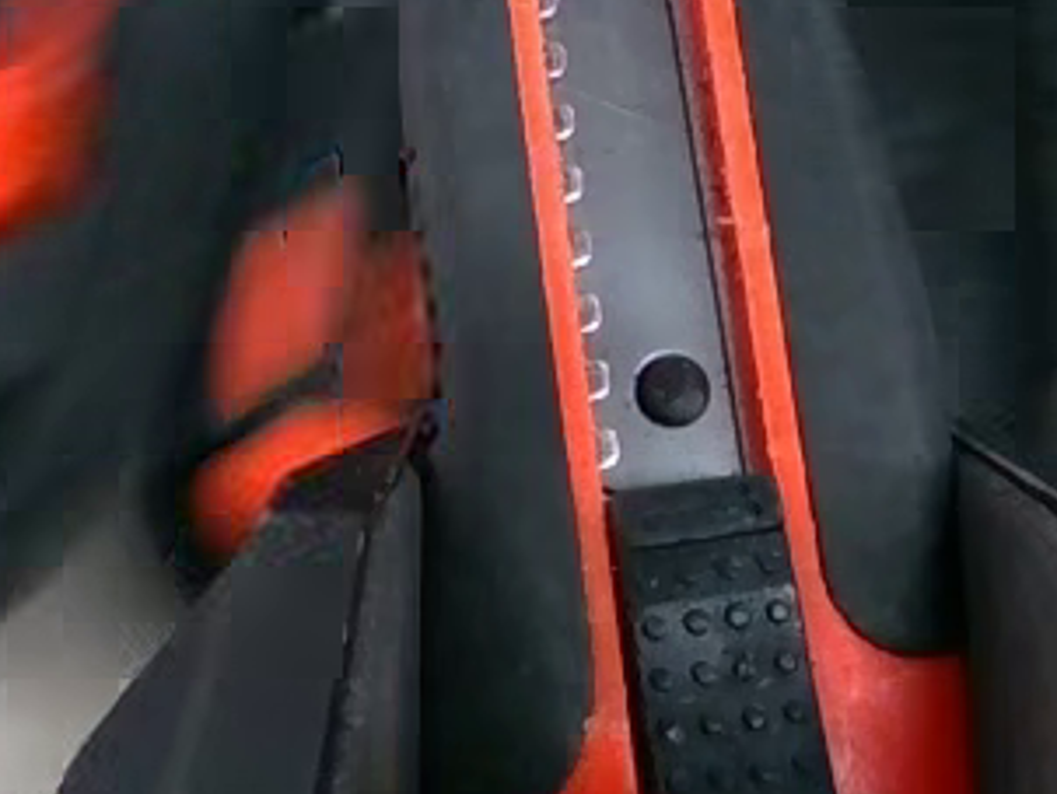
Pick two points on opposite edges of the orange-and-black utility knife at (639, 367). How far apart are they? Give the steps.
Physical span ~ 3.5 cm
Edges: (439, 372), (947, 360)
Apparent span = sqrt((947 - 439)**2 + (372 - 360)**2) = 508 px
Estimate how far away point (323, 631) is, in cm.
7.0
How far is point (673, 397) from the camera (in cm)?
9.3
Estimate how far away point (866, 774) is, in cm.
8.5
